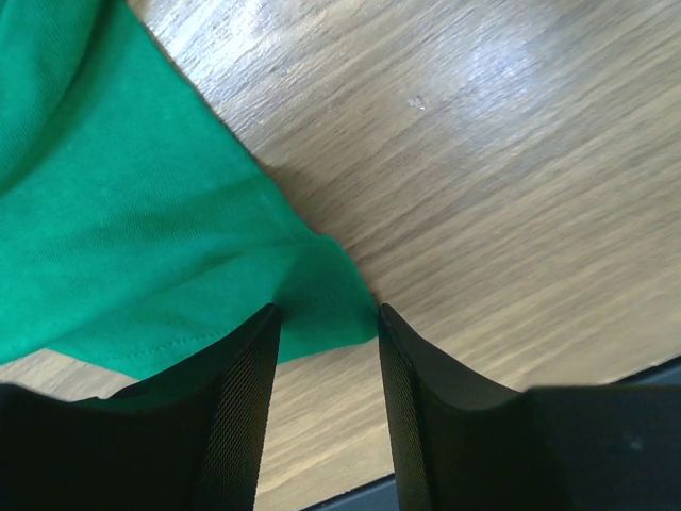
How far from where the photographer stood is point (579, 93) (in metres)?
0.116

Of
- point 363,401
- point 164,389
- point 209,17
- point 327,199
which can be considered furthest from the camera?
point 363,401

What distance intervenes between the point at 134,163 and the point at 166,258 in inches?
1.21

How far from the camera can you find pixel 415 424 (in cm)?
6.9

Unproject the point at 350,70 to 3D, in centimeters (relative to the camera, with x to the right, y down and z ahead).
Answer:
(0.2, -5.1, 11.2)

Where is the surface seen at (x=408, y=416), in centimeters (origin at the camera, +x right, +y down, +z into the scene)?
(1.2, 2.9, 7.7)

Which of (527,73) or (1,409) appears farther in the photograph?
(527,73)

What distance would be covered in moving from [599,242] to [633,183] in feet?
0.070

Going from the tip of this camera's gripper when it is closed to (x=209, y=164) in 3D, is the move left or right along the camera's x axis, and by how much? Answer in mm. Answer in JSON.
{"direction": "left", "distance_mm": 33}

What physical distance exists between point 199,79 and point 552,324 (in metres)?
0.147

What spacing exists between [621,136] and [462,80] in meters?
0.052

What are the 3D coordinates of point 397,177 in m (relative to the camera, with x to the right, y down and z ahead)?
(0.017, -0.026, 0.128)

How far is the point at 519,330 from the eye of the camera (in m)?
0.159

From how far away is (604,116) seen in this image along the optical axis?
119 mm

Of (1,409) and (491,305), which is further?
(491,305)

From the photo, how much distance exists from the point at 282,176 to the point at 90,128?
54 millimetres

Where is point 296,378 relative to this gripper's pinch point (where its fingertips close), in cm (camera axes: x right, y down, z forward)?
(-1.3, 3.0, 2.2)

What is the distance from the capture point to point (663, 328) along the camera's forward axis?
160 millimetres

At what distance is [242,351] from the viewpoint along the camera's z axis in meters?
0.098

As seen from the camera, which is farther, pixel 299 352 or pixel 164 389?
pixel 299 352

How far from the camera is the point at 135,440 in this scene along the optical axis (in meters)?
0.049

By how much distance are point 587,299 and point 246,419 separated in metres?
0.128

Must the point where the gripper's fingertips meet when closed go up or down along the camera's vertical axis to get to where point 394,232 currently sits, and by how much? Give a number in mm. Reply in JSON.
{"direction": "up", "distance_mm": 28}

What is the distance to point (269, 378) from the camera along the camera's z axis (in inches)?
4.97

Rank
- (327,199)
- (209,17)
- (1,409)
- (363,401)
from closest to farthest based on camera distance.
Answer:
(1,409) < (209,17) < (327,199) < (363,401)

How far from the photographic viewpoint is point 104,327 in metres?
0.150

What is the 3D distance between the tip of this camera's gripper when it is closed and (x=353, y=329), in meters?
0.014
